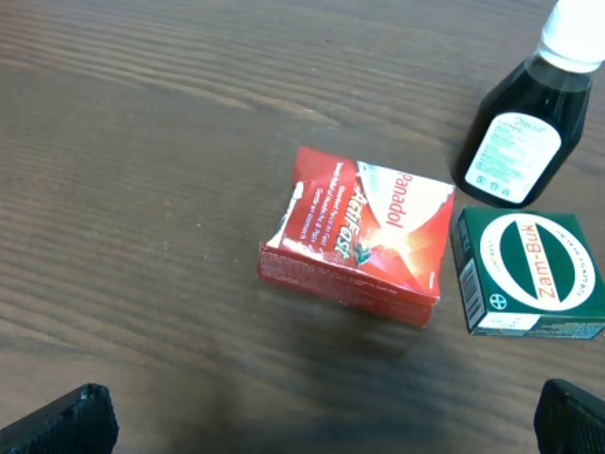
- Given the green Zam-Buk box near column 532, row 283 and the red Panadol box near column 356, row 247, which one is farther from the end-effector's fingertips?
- The green Zam-Buk box.
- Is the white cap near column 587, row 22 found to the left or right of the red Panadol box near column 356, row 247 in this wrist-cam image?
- Right.
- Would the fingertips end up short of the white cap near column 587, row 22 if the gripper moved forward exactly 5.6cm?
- Yes.
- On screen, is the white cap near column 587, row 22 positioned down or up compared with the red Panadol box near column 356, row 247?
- Up.
